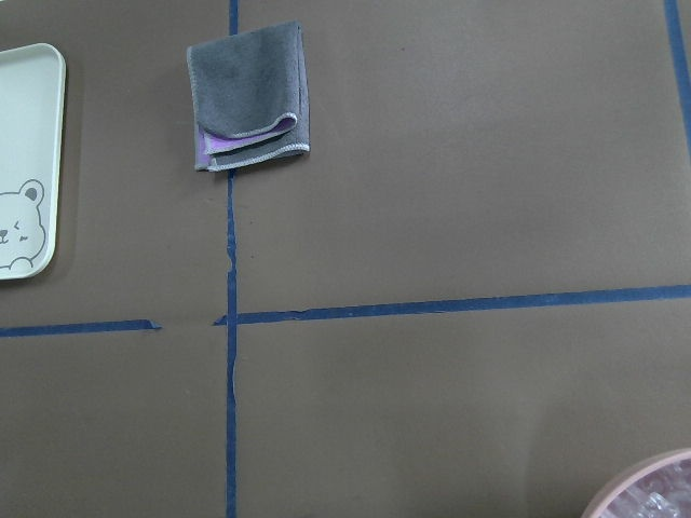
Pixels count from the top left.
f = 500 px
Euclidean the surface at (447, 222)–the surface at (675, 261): 178 millimeters
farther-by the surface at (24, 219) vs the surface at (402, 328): 111 millimeters
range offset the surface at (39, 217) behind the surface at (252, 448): 93 millimeters
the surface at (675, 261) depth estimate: 389 millimeters
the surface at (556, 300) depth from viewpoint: 405 millimeters
